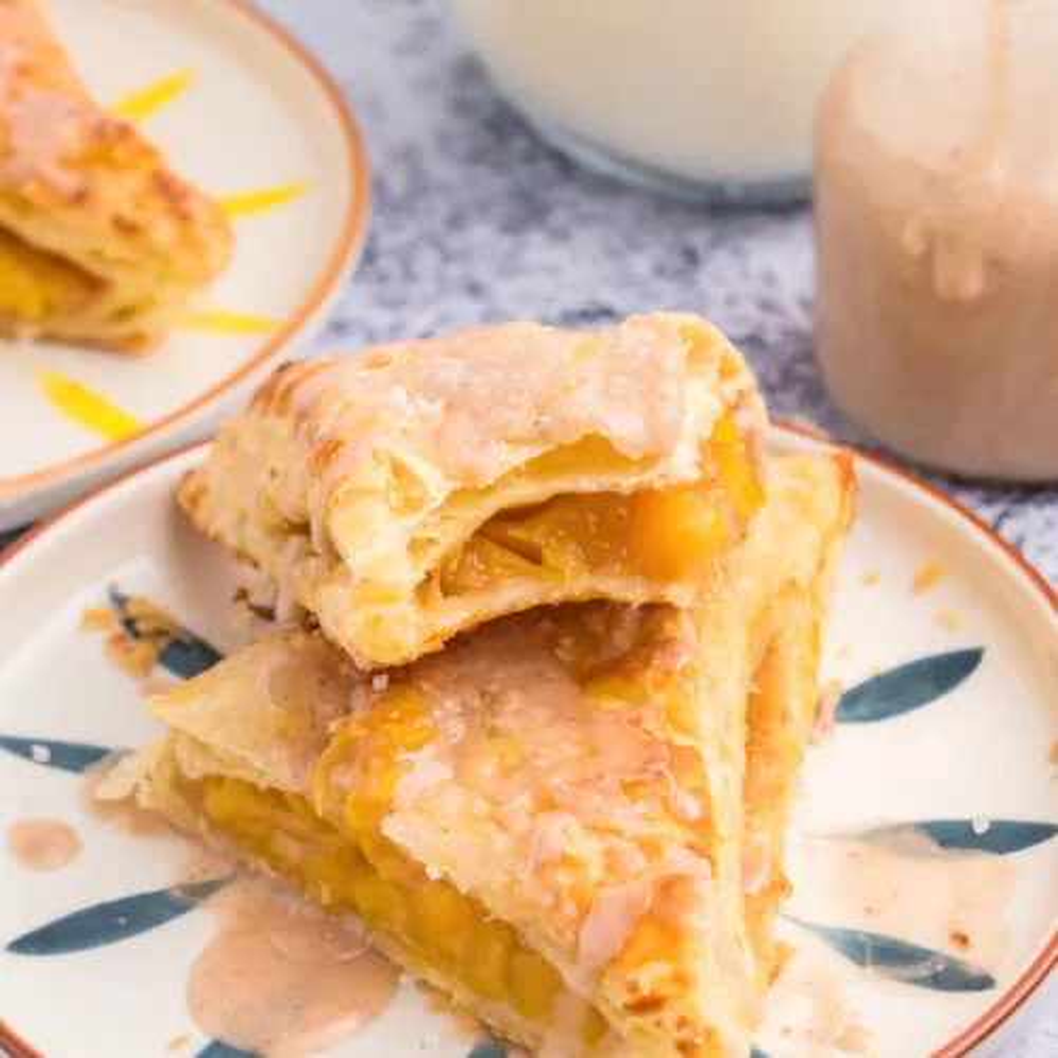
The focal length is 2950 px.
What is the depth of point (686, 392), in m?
0.41
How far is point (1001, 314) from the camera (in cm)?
47.5
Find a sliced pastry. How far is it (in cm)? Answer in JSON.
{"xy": [489, 477], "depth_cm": 39.6}
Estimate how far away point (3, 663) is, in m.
0.44
